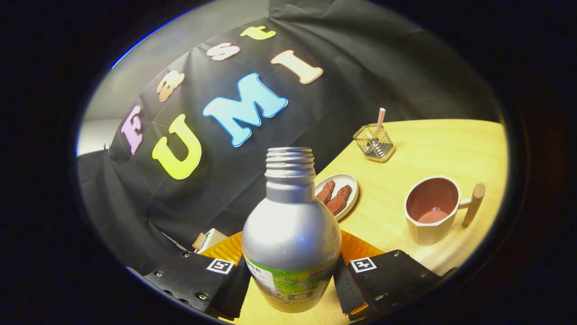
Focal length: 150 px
[request] What's the camera's distance to the small oval dish at pixel (x=349, y=180)?
a) 67.4 centimetres
b) 44.2 centimetres
[reply] b
[request] Point (x=176, y=229): how much farther than point (x=360, y=204)?
a) 18.4 centimetres
b) 26.7 centimetres
[reply] b
[request] how far away is point (x=335, y=167) from the camera in this shot
a) 61.5 centimetres
b) 37.4 centimetres
c) 22.7 centimetres
[reply] a
[request] What is the depth separation between point (x=270, y=205) and point (x=358, y=82), the farther of the two?
a) 141.3 centimetres
b) 59.6 centimetres
c) 91.8 centimetres
[reply] b
[request] Judging from the image, how far is point (x=358, y=82) from point (x=360, y=204)?
a) 80.0 centimetres
b) 42.7 centimetres
c) 149.9 centimetres
d) 280.9 centimetres
[reply] a
